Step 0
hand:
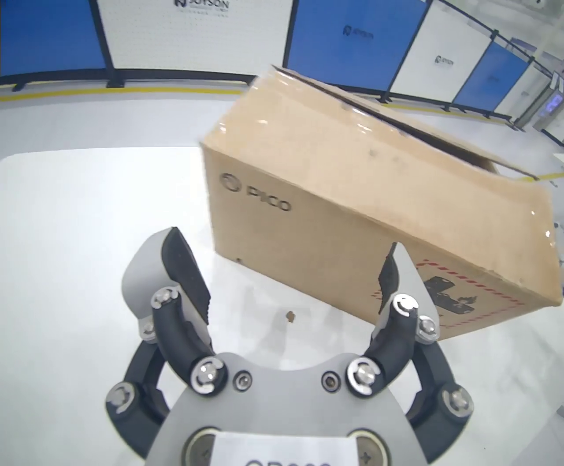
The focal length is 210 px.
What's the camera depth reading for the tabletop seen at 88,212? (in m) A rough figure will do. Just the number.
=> 0.3
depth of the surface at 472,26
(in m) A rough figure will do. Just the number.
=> 2.1
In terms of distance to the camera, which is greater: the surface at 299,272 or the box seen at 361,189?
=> surface at 299,272
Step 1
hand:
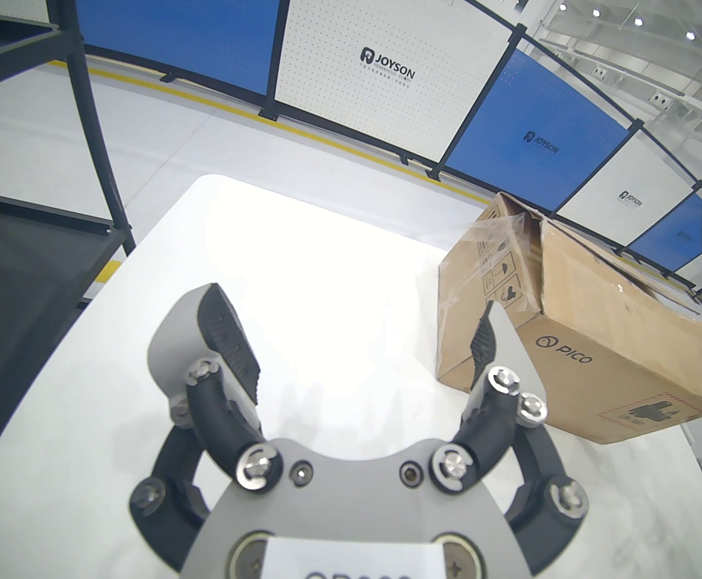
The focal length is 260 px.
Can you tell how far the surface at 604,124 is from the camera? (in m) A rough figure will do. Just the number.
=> 2.0
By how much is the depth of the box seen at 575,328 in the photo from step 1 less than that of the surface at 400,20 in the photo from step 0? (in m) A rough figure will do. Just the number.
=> 1.7
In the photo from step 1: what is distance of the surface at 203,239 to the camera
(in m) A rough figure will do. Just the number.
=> 0.3
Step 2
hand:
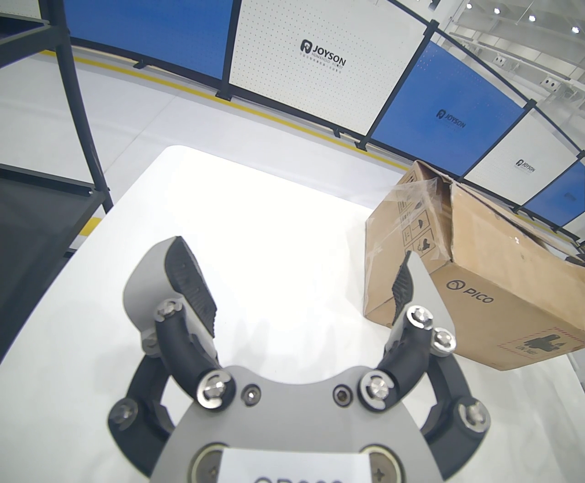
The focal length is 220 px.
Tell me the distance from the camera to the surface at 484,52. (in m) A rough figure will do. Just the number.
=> 1.9
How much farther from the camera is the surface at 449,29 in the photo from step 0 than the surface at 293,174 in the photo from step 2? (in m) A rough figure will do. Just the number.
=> 0.5
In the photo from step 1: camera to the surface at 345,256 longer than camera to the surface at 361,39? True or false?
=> False
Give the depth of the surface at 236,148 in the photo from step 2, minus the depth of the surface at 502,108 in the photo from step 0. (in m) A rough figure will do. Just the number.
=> -2.0
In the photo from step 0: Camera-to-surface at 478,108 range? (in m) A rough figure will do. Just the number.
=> 3.3
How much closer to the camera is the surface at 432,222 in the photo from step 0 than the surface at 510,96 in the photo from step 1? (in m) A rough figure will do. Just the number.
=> 1.7
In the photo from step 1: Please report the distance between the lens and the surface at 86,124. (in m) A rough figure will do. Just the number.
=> 0.4
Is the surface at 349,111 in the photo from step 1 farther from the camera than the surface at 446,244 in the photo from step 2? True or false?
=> True
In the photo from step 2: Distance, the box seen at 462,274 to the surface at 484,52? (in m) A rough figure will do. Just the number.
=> 3.1
